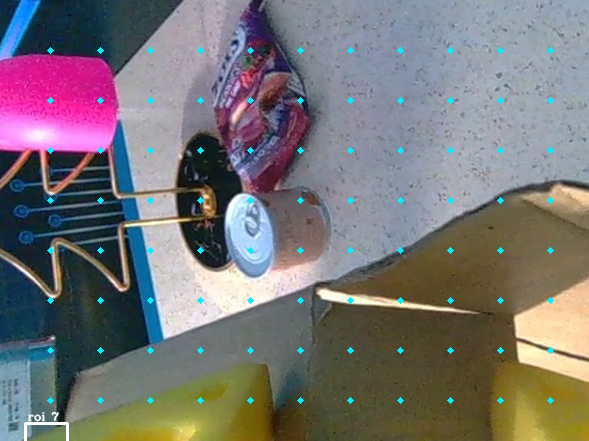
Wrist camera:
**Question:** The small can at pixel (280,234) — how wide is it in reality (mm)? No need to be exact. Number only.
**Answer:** 66

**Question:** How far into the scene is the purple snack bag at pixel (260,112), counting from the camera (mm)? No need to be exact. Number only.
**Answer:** 492

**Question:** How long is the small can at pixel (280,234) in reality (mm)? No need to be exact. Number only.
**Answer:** 97

